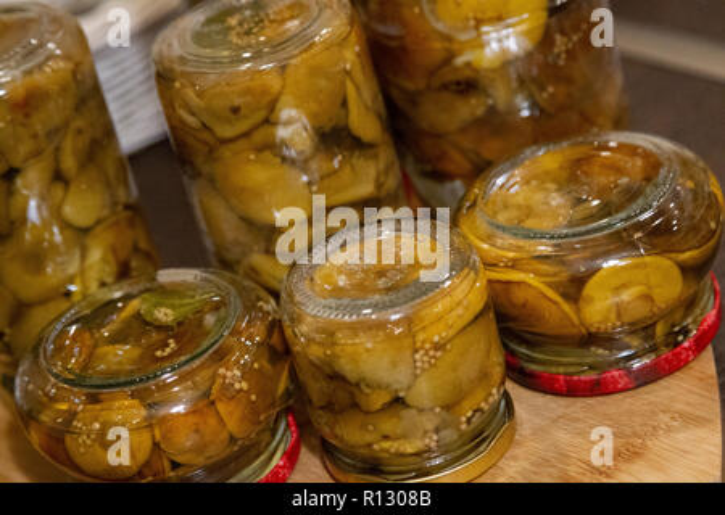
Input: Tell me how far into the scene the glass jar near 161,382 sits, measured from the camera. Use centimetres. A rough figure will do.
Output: Depth: 55cm.
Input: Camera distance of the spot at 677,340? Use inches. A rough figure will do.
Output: It's roughly 23in from the lens.
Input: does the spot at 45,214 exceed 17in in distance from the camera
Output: yes
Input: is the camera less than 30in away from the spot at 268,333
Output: yes
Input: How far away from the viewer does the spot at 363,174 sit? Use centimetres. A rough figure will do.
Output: 61cm, roughly.
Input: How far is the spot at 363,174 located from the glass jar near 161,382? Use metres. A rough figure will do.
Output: Estimated: 0.12m.
